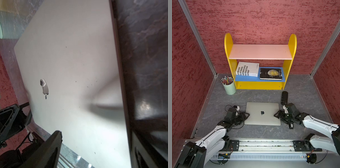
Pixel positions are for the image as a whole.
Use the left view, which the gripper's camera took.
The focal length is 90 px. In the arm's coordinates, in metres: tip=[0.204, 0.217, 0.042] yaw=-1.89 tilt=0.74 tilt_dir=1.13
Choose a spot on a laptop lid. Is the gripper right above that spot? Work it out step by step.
Laptop lid: pixel (72, 47)
Going straight down, the gripper lands at: (103, 126)
Offset right in the picture ≈ -0.044 m
Offset up in the picture ≈ 0.076 m
Picture right, in the arm's axes = (cos(yaw), sin(yaw)) = (cos(-1.89), sin(-1.89)) = (-0.314, -0.949)
Picture up, in the arm's axes = (-sin(yaw), cos(yaw)) = (0.949, -0.314)
Move = offset right · picture right + offset up · picture up = -0.044 · (-0.314, -0.949) + 0.076 · (0.949, -0.314) = (0.086, 0.018) m
New position = tip + move = (0.204, 0.217) + (0.086, 0.018) = (0.290, 0.235) m
Distance to move = √(0.086² + 0.018²) = 0.088 m
Lined up (within 0.02 m)? 0.088 ≥ 0.02, so no
